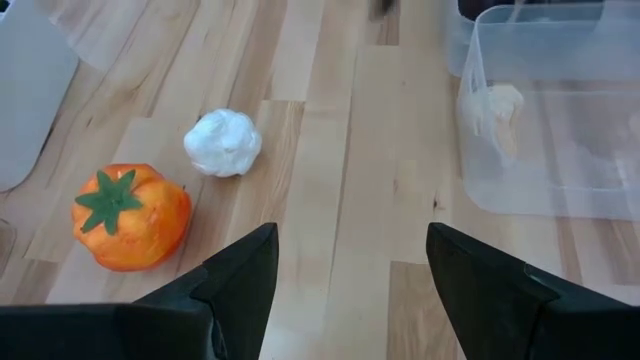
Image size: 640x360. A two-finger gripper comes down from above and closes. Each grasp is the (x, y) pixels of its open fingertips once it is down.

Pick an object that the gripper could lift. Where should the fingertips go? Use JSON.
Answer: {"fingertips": [[96, 276], [175, 171]]}

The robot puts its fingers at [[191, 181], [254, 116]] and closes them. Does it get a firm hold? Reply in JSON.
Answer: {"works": true}

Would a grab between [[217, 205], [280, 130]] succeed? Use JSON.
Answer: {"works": false, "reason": "slips"}

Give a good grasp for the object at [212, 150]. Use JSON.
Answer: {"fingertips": [[191, 184], [257, 116]]}

